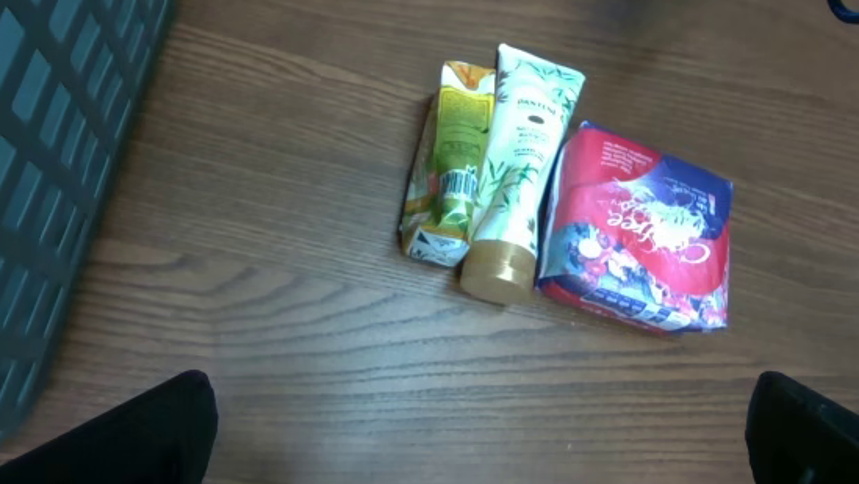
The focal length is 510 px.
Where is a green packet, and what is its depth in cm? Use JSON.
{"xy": [437, 213], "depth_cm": 31.0}
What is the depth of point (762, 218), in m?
0.453
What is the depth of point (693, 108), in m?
0.472
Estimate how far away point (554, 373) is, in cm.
35.8
